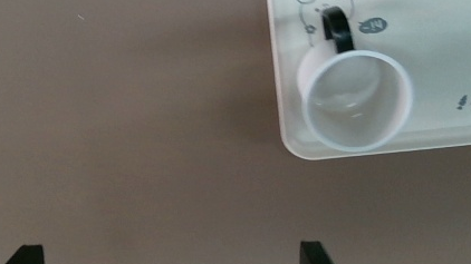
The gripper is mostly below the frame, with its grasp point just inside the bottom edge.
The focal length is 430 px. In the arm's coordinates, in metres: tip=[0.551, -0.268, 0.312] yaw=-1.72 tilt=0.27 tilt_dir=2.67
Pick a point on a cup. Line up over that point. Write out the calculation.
Cup: pixel (356, 90)
Spot straight below the gripper: (217, 49)
Error right in the image ~ 0.147 m
Error up in the image ~ -0.045 m
Image right, in the arm's axes = (cos(yaw), sin(yaw)) = (cos(-1.72), sin(-1.72)) = (-0.149, -0.989)
Image up, in the arm's axes = (-sin(yaw), cos(yaw)) = (0.989, -0.149)
Move = error right * image right + error up * image up = 0.147 * (-0.149, -0.989) + (-0.045) * (0.989, -0.149) = (-0.066, -0.139) m
New position = tip + move = (0.551, -0.268) + (-0.066, -0.139) = (0.485, -0.407) m
Distance to move = sqrt((-0.066)**2 + (-0.139)**2) = 0.154 m
Lined up before the move (within 0.02 m)? 0.154 >= 0.02, so no
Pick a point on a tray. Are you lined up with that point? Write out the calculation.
Tray: pixel (460, 6)
Spot straight below the gripper: (217, 49)
Error right in the image ~ 0.239 m
Error up in the image ~ 0.046 m
Image right, in the arm's axes = (cos(yaw), sin(yaw)) = (cos(-1.72), sin(-1.72)) = (-0.149, -0.989)
Image up, in the arm's axes = (-sin(yaw), cos(yaw)) = (0.989, -0.149)
Move = error right * image right + error up * image up = 0.239 * (-0.149, -0.989) + 0.046 * (0.989, -0.149) = (0.010, -0.243) m
New position = tip + move = (0.551, -0.268) + (0.010, -0.243) = (0.561, -0.511) m
Distance to move = sqrt(0.010**2 + (-0.243)**2) = 0.243 m
Lined up (within 0.02 m)? 0.243 >= 0.02, so no
